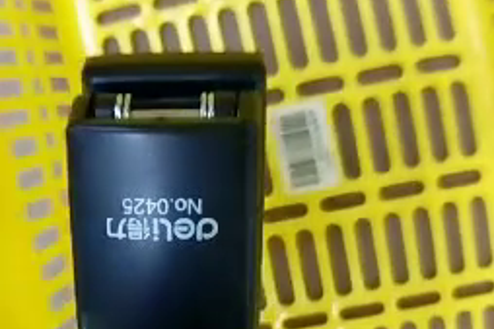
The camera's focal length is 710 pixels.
the barcode sticker breadth (centimeters): 2.4
the barcode sticker measured length (centimeters): 3.9
measured depth of the barcode sticker (centimeters): 31.1
